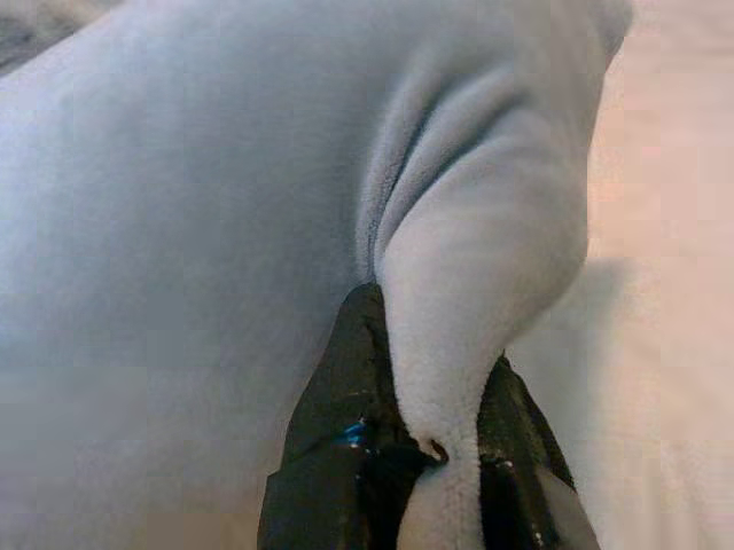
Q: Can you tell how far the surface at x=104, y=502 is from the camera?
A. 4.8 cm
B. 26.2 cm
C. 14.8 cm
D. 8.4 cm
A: D.
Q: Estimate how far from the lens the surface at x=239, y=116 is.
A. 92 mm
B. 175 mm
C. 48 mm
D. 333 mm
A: A.
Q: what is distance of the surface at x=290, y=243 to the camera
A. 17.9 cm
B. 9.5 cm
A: B.
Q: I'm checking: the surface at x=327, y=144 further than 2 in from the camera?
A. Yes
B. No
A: A.
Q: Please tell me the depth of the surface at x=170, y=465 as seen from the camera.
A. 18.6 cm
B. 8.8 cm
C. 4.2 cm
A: B.
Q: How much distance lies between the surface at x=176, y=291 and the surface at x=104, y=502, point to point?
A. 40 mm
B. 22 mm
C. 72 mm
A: A.
